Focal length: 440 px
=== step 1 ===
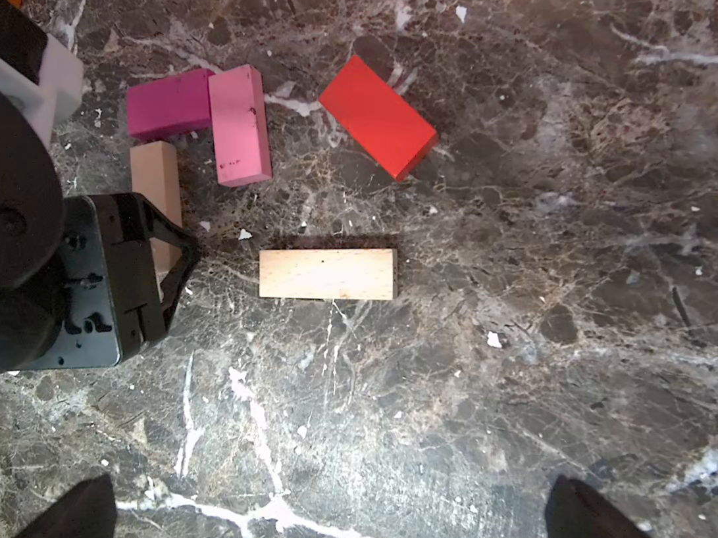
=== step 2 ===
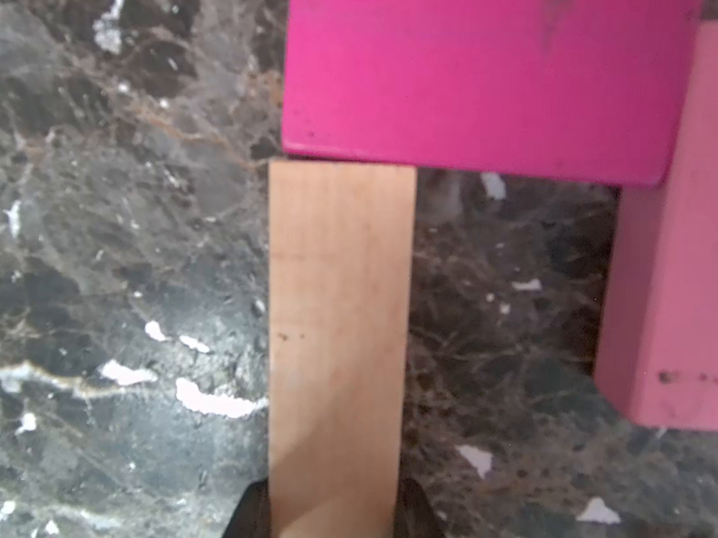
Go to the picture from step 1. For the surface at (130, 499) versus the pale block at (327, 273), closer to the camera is the pale block at (327, 273).
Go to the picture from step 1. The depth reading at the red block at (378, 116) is 23 centimetres.
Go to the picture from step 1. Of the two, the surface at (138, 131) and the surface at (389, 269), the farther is the surface at (138, 131).
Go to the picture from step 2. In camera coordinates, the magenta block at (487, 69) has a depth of 7 centimetres.
